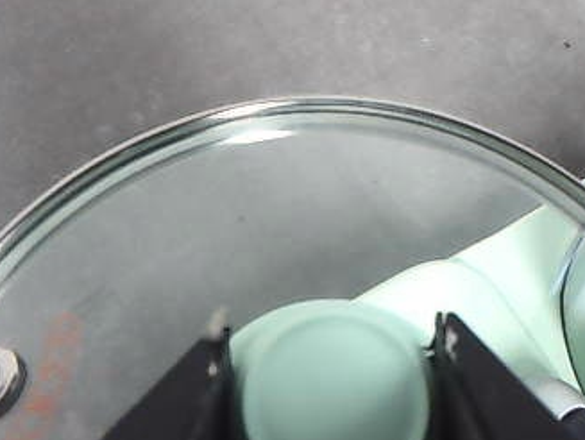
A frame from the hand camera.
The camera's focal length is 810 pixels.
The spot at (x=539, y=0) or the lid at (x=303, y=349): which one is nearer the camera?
The lid at (x=303, y=349).
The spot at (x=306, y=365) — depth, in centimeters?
About 11.2 cm.
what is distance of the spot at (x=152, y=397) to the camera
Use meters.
About 0.099 m.
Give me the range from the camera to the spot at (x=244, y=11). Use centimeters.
About 48.0 cm.
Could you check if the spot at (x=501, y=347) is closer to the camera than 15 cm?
No.
